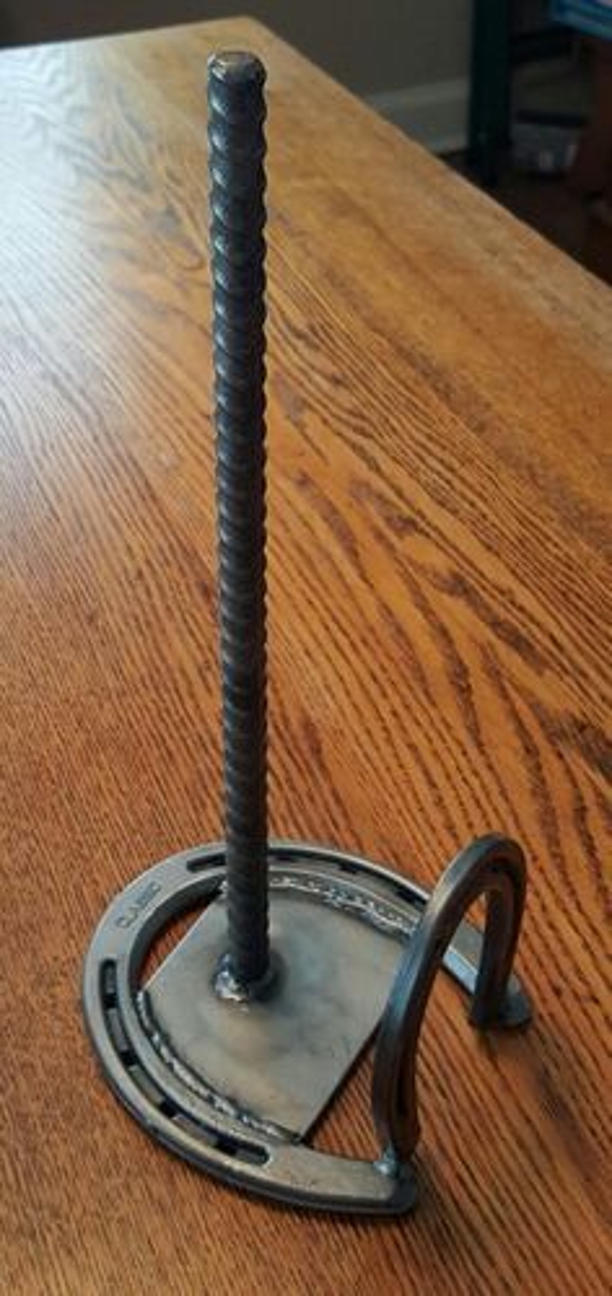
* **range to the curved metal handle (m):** 0.712
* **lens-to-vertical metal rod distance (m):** 0.714
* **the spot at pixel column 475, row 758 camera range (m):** 0.925
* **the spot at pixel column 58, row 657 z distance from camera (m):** 0.989
